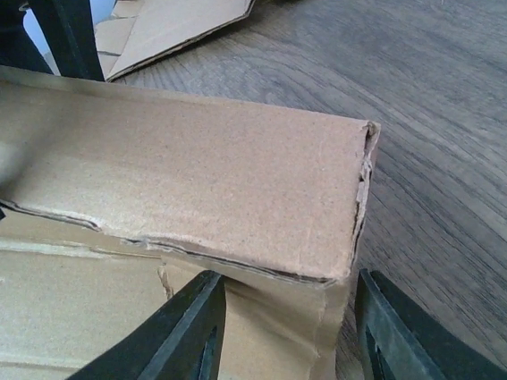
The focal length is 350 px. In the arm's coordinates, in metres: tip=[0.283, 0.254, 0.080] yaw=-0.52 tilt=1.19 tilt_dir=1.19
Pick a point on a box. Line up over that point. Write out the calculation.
Box: pixel (215, 183)
Spot straight below the gripper: (290, 291)
Offset right in the image ≈ -0.010 m
Offset up in the image ≈ 0.018 m
Image right, in the arm's axes = (cos(yaw), sin(yaw)) = (cos(-0.52), sin(-0.52)) = (0.868, -0.497)
Image up, in the arm's axes = (-sin(yaw), cos(yaw)) = (0.497, 0.868)
Move = offset right × image right + offset up × image up = -0.010 × (0.868, -0.497) + 0.018 × (0.497, 0.868) = (0.000, 0.021) m
Target = tip + move = (0.283, 0.254) + (0.000, 0.021) = (0.283, 0.275) m
Length of the move = √(0.000² + 0.021²) = 0.021 m
Lined up before moving (within 0.02 m)? 0.021 ≥ 0.02, so no
